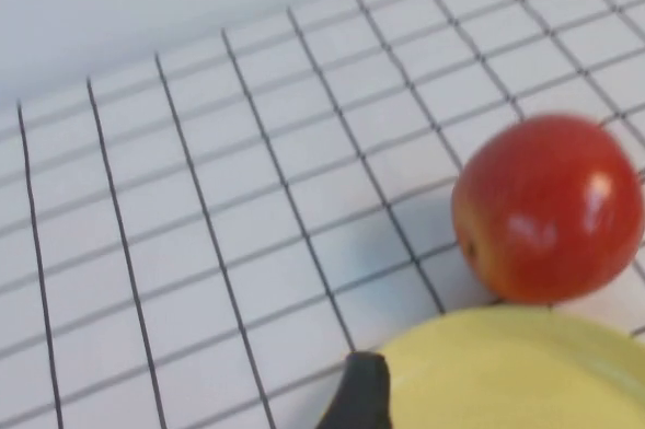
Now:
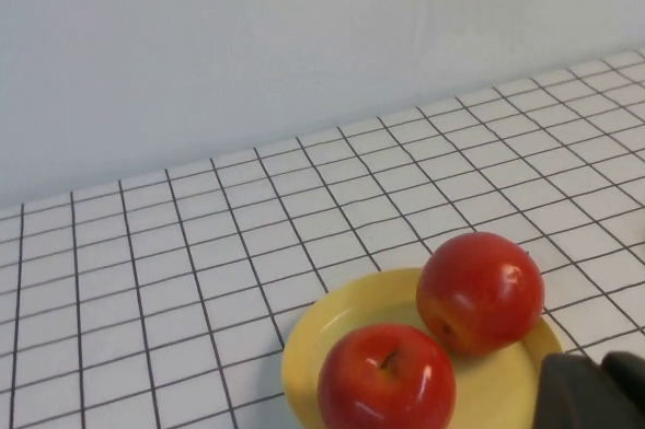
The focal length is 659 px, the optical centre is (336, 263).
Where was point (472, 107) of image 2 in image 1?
out of view
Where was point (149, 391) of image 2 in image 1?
out of view
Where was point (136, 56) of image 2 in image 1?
out of view
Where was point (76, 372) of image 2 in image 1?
out of view
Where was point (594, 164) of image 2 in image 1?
out of view
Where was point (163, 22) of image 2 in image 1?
out of view
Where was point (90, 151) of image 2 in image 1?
out of view
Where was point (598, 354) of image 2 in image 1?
out of view
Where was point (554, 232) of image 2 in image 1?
out of view
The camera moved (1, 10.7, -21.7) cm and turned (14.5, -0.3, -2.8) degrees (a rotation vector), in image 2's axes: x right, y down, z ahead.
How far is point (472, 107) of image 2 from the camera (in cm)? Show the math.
In image 1: out of view, so can't triangulate
Depth by eye ≈ 70.2 cm
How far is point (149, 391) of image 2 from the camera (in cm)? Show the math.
In image 1: out of view, so can't triangulate
Depth by eye ≈ 47.1 cm
